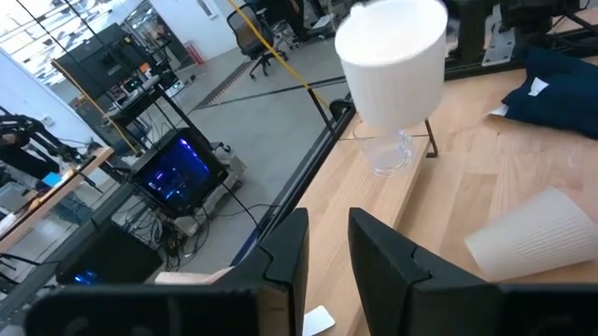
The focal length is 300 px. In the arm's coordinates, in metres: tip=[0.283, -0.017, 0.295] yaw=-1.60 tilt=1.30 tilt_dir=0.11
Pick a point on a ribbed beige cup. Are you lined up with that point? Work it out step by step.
Ribbed beige cup: at (540, 239)
Spot straight below the gripper: below the image
Gap right in the image ≈ 0.137 m
Gap up in the image ≈ 0.123 m
Image right, in the arm's axes = (cos(yaw), sin(yaw)) = (cos(-1.60), sin(-1.60)) = (-0.029, -1.000)
Image up, in the arm's axes = (-sin(yaw), cos(yaw)) = (1.000, -0.029)
Move = gap right · image right + gap up · image up = 0.137 · (-0.029, -1.000) + 0.123 · (1.000, -0.029) = (0.119, -0.141) m
New position = tip + move = (0.283, -0.017) + (0.119, -0.141) = (0.402, -0.158) m
Length of the move = √(0.119² + (-0.141)²) = 0.185 m
Lined up (within 0.02 m)? 0.185 ≥ 0.02, so no
